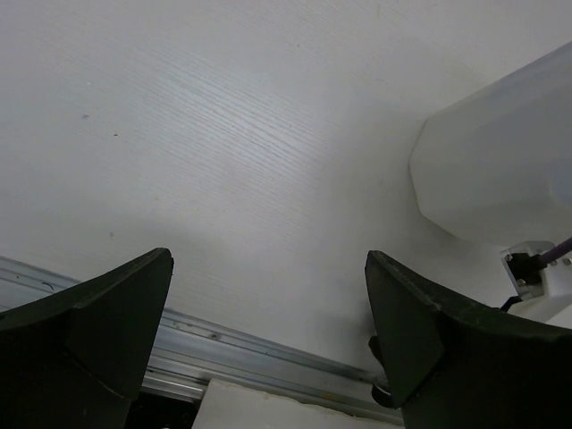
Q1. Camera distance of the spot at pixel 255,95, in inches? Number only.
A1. 13.7

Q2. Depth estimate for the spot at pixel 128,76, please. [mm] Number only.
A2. 310

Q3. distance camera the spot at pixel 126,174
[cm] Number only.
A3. 31.1

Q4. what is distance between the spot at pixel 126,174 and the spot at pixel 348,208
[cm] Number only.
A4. 22.4

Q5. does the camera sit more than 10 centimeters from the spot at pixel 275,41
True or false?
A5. true

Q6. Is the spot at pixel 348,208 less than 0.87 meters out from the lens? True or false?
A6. true

